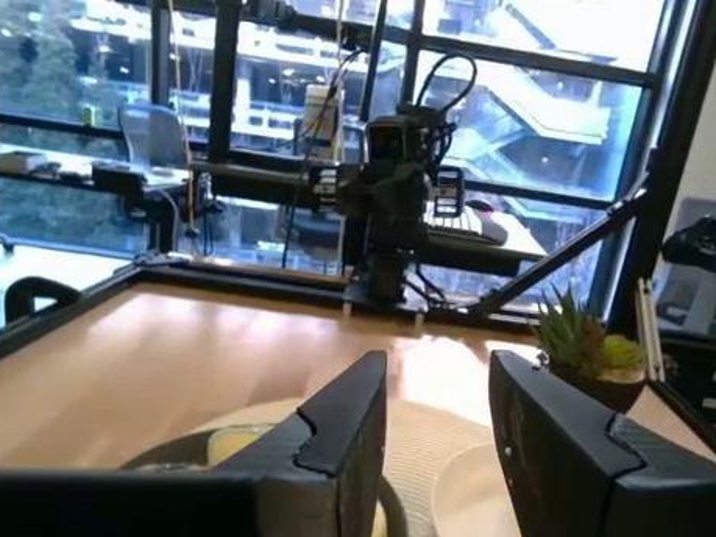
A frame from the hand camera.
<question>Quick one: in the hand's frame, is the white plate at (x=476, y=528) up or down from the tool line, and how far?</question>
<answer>Down 22.5cm.</answer>
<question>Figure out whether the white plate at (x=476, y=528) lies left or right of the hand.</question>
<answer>Right.</answer>
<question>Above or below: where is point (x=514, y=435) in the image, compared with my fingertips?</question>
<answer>Below.</answer>
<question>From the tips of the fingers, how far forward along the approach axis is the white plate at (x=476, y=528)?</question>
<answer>About 17.8cm.</answer>
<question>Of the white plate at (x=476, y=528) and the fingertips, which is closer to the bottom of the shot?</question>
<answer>The white plate at (x=476, y=528).</answer>
